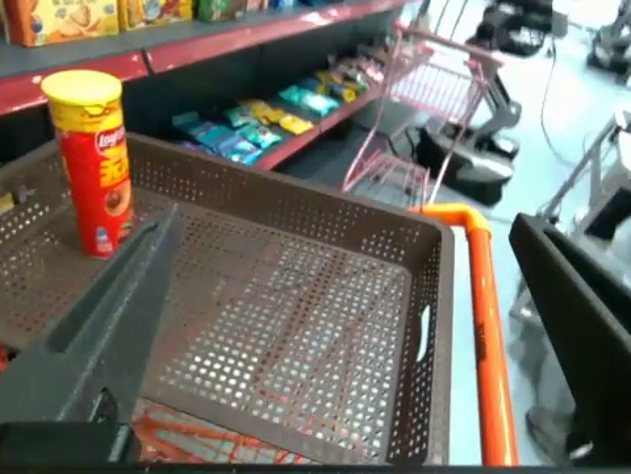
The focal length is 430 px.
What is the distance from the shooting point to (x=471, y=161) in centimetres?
208.7

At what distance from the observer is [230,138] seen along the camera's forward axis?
1203 mm

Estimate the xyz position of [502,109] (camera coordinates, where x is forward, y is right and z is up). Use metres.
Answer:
(2.040, 0.889, 0.603)

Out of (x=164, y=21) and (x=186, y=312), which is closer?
(x=186, y=312)

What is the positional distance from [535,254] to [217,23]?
938 mm

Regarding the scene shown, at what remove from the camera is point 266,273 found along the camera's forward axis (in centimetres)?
54.8

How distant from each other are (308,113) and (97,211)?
1.052 meters

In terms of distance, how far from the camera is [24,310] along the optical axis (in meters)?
0.457

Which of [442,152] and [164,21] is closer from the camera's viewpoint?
[164,21]

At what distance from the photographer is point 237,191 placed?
603 millimetres

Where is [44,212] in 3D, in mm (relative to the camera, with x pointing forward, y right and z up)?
(562, -352, 32)

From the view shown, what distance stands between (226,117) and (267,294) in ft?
2.948

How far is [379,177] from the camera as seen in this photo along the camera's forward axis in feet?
6.862

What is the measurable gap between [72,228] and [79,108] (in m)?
0.200

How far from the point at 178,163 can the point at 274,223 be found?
0.519 feet

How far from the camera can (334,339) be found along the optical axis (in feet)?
1.613

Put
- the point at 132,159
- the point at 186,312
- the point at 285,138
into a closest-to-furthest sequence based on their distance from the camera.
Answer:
the point at 186,312 → the point at 132,159 → the point at 285,138

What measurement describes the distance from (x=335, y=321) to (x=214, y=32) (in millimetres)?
648

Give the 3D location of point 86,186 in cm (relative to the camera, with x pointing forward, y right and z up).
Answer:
(47.2, -25.0, 5.5)

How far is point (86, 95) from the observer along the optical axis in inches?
16.49

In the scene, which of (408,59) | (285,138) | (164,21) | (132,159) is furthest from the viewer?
(408,59)

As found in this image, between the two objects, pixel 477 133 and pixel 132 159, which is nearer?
pixel 132 159

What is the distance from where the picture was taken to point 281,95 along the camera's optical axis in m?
1.488
